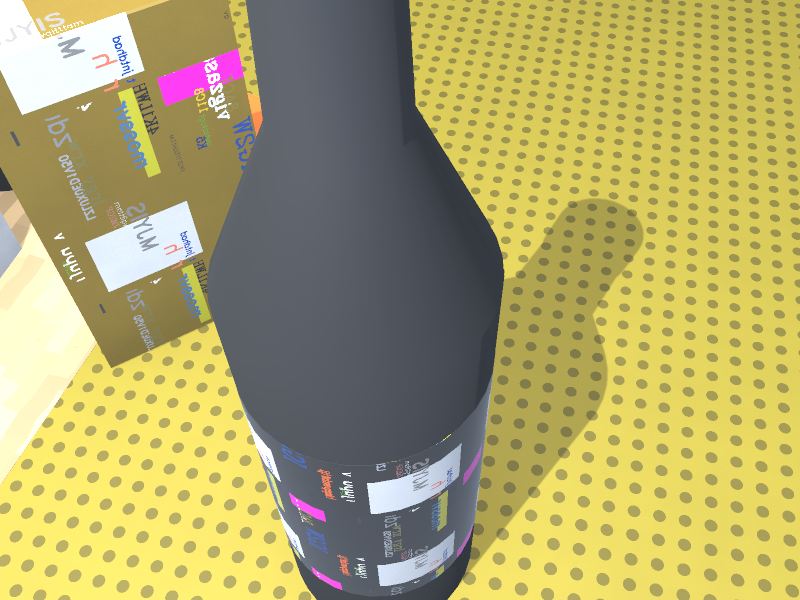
camera-to-point at (779,560) distance: 365 millimeters
farther from camera (the point at (11,213) vs the point at (96,190)): the point at (11,213)
farther object (the point at (175,16) | the point at (743,361)): the point at (743,361)
the point at (324,519) vs the point at (471,522) closest: the point at (324,519)
est. distance the point at (175,16) to the point at (96,190): 79 millimeters
